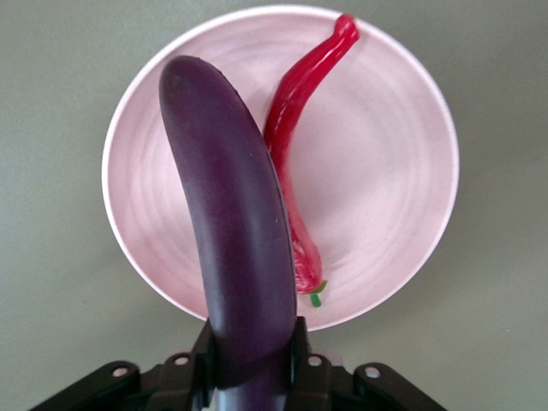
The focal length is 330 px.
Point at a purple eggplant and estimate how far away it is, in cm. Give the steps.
Position in the image: (227, 173)
Endpoints: (196, 239), (287, 222)
Size in pixels = √((287 - 196)² + (239 - 222)²) = 93 px
Physical size ≈ 3.3 cm
Depth = focal length · physical size / size in pixels = 330 · 3.3 / 93 = 11.7 cm
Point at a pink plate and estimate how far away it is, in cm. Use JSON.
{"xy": [375, 151], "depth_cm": 19.4}
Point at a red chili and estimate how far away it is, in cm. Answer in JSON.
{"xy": [305, 76], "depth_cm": 16.9}
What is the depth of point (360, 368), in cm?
11.1
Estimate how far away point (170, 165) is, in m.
0.192
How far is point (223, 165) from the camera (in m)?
0.110
